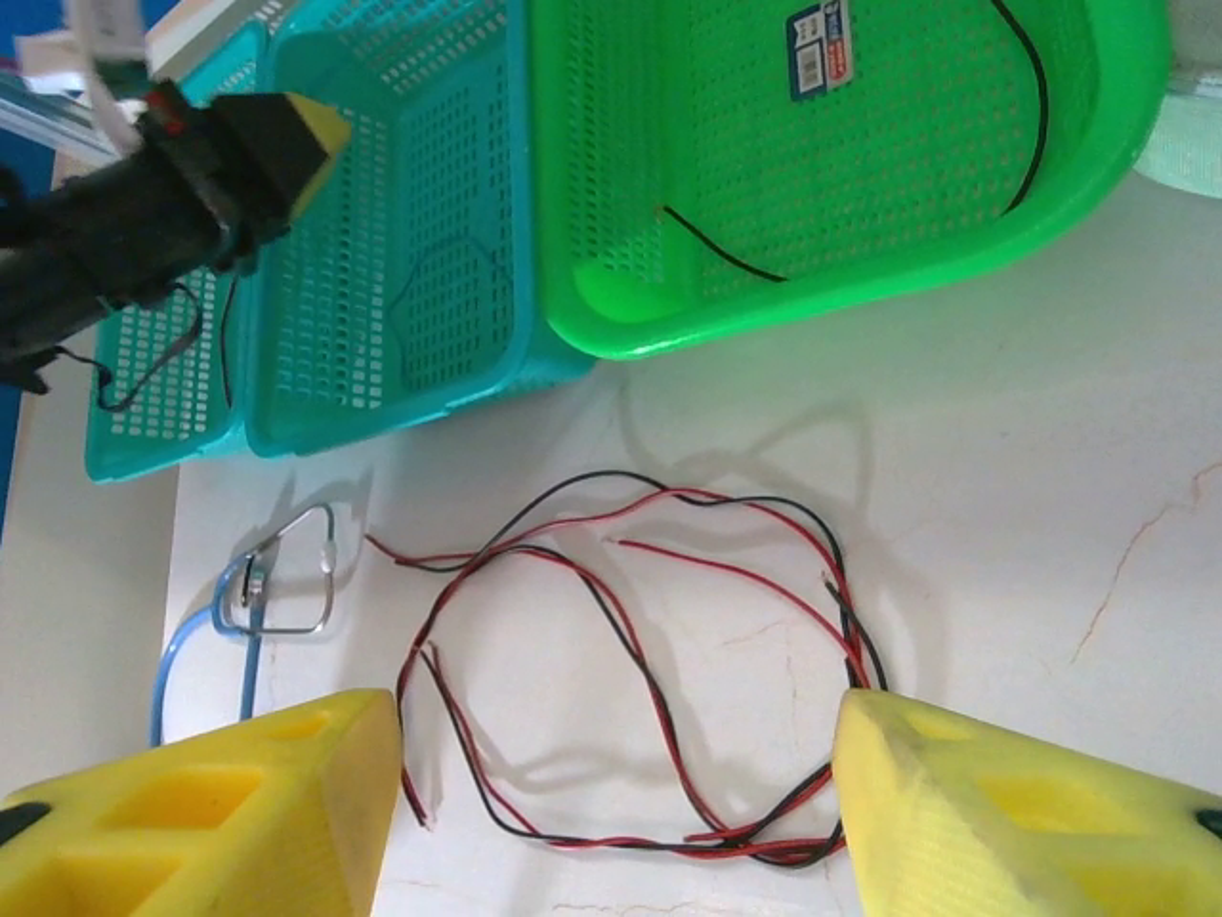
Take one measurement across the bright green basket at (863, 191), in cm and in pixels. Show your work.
Physical size: about 25.2 cm
Edges: (537, 179), (1117, 179)
Size in the image = 1117 - 537 = 580 px
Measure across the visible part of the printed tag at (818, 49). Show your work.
Physical size: about 3.5 cm
Edges: (787, 53), (850, 47)
Size in the image = sqrt((850 - 787)^2 + (53 - 47)^2) = 63 px
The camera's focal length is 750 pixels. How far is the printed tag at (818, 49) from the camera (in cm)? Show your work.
Distance = focal length * physical size / size in the image = 750 * 3.5 / 63 = 41.7 cm
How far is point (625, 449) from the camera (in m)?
0.450
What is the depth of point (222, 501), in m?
0.715
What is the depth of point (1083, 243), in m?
0.324
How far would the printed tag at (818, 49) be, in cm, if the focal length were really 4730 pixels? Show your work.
Distance = focal length * physical size / size in the image = 4730 * 3.5 / 63 = 262.8 cm
